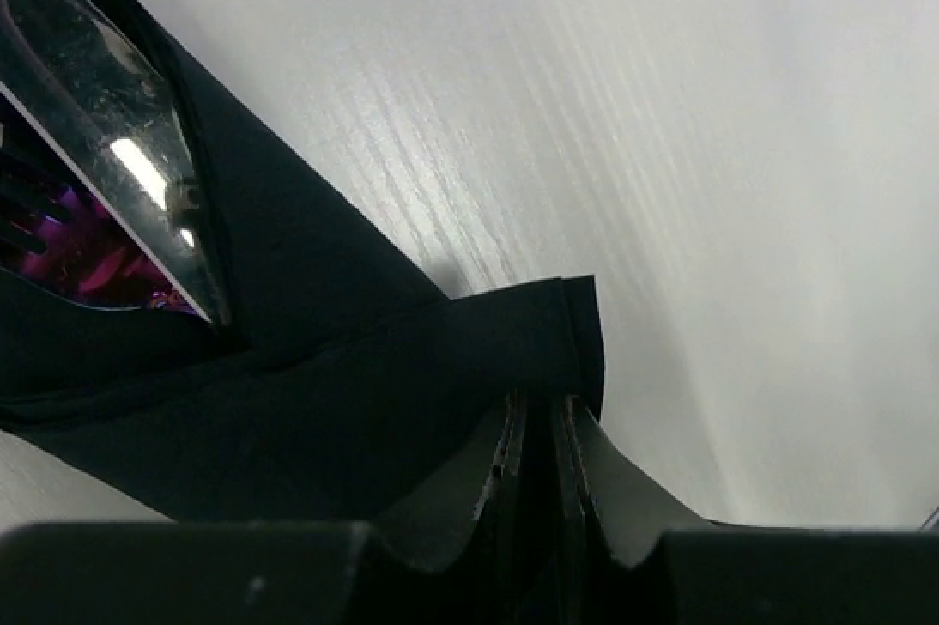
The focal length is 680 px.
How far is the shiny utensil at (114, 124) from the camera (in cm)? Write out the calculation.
True size ≈ 2.1 cm
Opposite edges: (68, 166), (164, 80)
Size in the image = √((164 - 68)² + (166 - 80)²) = 129 px
Distance = focal length · true size / size in the image = 680 · 2.1 / 129 = 11.1 cm
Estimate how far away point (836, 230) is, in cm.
24.1
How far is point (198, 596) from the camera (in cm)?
3.2
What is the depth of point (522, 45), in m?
0.17
